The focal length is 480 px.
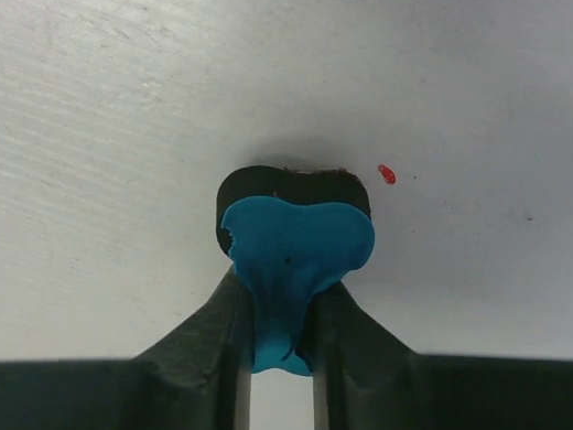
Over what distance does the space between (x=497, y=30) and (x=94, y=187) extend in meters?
0.11

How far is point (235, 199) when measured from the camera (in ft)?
0.36

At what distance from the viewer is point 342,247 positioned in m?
0.11

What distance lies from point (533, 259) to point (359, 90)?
0.08 metres

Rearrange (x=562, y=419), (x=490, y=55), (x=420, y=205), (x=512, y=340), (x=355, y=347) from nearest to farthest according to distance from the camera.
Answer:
1. (x=562, y=419)
2. (x=355, y=347)
3. (x=490, y=55)
4. (x=420, y=205)
5. (x=512, y=340)

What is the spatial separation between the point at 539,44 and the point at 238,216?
7.8 centimetres

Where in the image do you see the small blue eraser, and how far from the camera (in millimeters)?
(298, 243), 113 millimeters

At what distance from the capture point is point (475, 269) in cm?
15.1

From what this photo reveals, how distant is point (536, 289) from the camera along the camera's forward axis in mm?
157

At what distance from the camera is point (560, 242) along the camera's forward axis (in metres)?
0.14

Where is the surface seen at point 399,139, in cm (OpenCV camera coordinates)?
(2.9, -1.9, 12.2)

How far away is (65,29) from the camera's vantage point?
0.11 meters

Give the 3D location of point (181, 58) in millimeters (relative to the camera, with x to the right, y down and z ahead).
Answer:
(-24, -36, 110)

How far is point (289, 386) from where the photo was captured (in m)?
0.19

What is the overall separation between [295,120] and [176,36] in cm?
3.4

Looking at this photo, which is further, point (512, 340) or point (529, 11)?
point (512, 340)

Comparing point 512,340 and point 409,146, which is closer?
point 409,146

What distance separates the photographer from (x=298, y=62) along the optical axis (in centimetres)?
11.0
